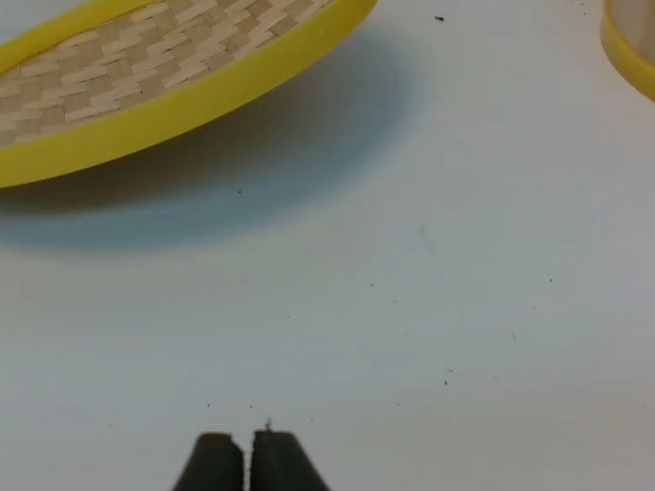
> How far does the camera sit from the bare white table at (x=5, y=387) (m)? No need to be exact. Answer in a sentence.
The bare white table at (x=5, y=387) sits about 0.30 m away.
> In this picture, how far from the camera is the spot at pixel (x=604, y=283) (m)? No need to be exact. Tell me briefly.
About 0.34 m from the camera.
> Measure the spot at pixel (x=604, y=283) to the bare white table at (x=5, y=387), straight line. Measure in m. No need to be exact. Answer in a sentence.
It's about 0.24 m.
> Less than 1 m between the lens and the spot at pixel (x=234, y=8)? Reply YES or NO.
YES.
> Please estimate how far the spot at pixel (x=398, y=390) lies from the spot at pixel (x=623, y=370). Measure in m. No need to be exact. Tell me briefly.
Around 0.08 m, point to point.
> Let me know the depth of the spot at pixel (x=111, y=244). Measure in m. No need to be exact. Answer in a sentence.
It's about 0.37 m away.
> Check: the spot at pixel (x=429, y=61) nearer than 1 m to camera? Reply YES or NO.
YES.
